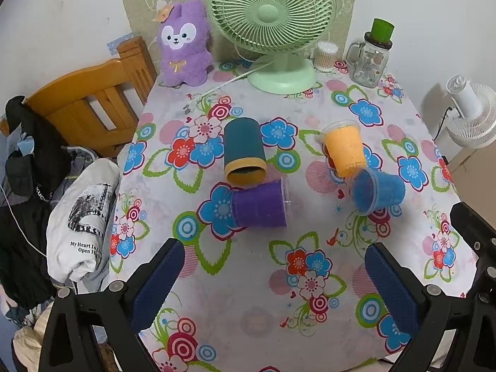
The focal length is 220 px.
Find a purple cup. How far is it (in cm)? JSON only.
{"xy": [260, 204], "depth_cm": 28.3}
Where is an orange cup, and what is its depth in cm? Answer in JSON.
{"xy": [343, 147], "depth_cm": 34.1}
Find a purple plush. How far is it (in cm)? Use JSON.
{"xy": [185, 45], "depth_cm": 40.2}
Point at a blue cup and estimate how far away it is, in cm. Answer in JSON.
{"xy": [377, 190], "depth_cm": 28.6}
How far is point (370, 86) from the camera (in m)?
0.503
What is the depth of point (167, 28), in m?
0.375
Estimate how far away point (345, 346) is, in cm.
23.7
